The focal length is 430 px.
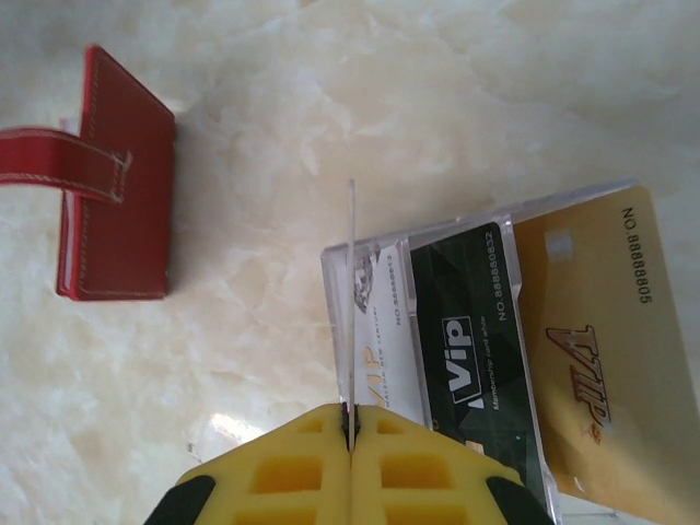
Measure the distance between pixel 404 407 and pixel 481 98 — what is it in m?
0.134

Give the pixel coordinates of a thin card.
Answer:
(350, 307)

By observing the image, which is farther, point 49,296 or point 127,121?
point 49,296

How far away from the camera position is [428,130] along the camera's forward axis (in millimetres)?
196

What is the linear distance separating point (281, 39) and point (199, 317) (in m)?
0.155

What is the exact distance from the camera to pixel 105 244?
183 mm

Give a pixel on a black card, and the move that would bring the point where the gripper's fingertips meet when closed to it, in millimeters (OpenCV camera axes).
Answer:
(470, 340), offset (38, -12, 45)

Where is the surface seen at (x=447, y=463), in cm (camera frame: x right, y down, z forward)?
(1.5, 3.1, 6.8)

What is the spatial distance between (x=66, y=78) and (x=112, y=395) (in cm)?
21.3

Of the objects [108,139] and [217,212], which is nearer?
[108,139]

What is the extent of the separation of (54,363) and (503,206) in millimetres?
283

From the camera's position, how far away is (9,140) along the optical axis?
158 mm

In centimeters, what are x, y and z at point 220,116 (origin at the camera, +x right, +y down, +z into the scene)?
(-7.2, -8.4, 23.9)

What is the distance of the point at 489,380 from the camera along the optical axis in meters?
0.134

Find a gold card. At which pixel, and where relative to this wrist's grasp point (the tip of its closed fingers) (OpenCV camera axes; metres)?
(596, 329), offset (0.068, -0.018, 0.025)

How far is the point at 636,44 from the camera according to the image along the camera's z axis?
0.168 m

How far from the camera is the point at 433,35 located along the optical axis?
0.649 ft

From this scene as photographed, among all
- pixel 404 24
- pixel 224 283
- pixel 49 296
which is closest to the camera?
pixel 404 24

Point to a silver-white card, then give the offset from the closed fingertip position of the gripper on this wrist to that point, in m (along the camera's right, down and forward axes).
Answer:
(377, 329), offset (0.010, -0.012, 0.066)

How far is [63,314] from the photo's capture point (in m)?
0.272

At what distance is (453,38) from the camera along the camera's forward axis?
0.638ft
